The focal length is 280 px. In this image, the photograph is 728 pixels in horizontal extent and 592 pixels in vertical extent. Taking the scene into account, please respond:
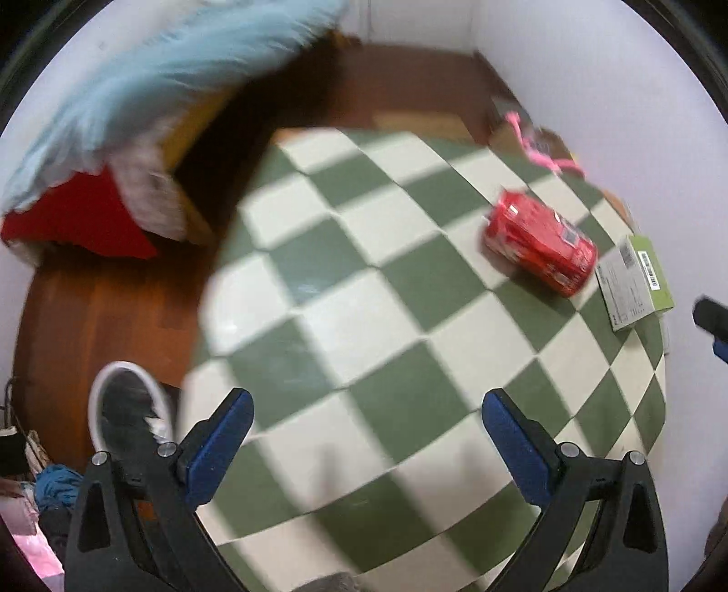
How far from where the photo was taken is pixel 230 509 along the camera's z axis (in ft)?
0.54

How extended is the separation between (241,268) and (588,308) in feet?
1.16

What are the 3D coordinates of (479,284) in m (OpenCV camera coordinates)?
(0.101, -0.022, 0.236)

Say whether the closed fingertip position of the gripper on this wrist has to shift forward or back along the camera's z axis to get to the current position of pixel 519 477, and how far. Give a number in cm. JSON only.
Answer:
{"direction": "back", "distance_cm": 5.8}

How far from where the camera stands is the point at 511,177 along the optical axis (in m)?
0.29

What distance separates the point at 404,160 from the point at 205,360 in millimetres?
297

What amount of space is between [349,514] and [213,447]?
0.500 feet

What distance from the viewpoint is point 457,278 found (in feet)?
0.78

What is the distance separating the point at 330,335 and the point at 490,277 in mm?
153

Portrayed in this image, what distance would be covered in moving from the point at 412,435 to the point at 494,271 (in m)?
0.16

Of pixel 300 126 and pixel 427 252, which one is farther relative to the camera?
pixel 300 126

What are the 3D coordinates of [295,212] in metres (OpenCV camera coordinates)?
(-0.072, -0.097, 0.262)

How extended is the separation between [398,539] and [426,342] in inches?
6.47

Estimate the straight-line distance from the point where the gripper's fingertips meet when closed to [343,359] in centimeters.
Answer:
8.5

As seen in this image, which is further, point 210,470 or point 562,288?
point 562,288

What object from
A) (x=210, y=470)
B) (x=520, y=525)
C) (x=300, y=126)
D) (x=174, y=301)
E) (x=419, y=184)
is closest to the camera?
(x=210, y=470)

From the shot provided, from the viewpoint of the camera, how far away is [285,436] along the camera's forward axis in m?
0.19

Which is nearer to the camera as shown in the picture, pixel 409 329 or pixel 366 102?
pixel 409 329

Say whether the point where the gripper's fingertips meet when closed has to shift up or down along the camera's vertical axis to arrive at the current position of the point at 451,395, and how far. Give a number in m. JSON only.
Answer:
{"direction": "down", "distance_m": 0.032}

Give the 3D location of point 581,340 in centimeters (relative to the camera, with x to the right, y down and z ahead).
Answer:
(21.4, 3.1, 21.7)

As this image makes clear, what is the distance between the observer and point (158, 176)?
1.305 feet

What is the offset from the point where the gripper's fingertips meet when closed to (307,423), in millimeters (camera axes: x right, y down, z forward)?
(-44, 52, 65)

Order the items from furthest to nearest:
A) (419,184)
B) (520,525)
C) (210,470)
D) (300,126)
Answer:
(300,126) > (419,184) > (520,525) > (210,470)

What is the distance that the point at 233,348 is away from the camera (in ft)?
0.70

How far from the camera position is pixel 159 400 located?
1.095ft

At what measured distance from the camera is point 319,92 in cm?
107.1

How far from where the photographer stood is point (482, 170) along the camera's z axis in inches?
11.45
